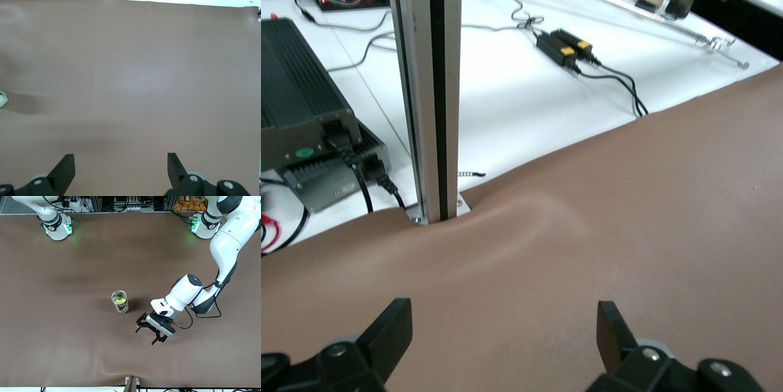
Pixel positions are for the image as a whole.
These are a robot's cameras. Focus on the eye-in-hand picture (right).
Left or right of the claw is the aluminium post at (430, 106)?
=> Left.
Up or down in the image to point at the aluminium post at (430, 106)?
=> Up.
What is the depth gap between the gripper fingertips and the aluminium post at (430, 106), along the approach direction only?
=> 0.118 meters.
